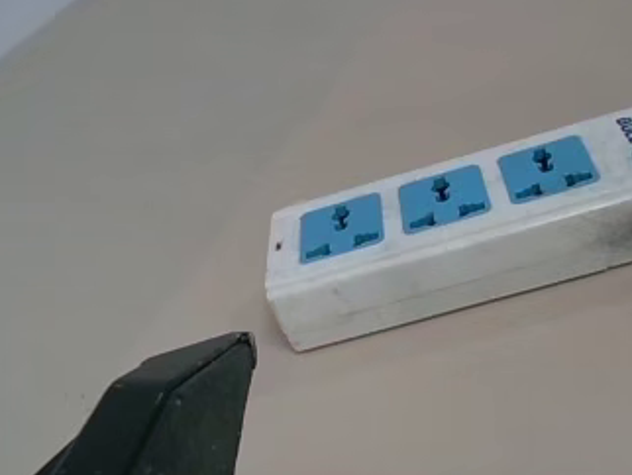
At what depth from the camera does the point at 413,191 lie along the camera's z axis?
11.68 inches

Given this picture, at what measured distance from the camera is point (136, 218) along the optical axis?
425mm

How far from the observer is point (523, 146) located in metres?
0.29

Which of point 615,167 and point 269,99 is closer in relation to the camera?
point 615,167

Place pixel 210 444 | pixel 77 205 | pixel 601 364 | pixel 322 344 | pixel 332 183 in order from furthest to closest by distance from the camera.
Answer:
1. pixel 77 205
2. pixel 332 183
3. pixel 322 344
4. pixel 601 364
5. pixel 210 444

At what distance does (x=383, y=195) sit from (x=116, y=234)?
174mm

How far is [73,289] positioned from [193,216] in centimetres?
6.7

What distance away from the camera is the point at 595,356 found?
248mm

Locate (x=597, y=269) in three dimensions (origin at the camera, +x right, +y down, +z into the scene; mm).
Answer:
(104, 12, 275)

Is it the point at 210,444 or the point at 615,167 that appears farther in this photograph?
the point at 615,167

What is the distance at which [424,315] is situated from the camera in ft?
0.95

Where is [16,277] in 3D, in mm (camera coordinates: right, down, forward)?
(-152, 22, 423)

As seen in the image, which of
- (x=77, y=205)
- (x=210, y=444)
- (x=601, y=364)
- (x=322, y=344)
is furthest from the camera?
(x=77, y=205)

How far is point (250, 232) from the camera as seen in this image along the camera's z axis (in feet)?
1.24

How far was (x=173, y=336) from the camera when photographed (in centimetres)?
33.9

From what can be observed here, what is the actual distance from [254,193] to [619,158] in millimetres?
192

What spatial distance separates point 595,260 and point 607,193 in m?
0.03

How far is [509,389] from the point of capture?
0.25 meters

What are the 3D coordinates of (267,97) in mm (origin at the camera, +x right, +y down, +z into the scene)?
(-27, -84, 486)

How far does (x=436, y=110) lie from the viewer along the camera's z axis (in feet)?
1.32

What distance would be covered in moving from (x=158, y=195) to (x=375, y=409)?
21.4cm

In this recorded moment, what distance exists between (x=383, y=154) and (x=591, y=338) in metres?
0.17

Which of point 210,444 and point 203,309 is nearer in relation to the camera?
point 210,444
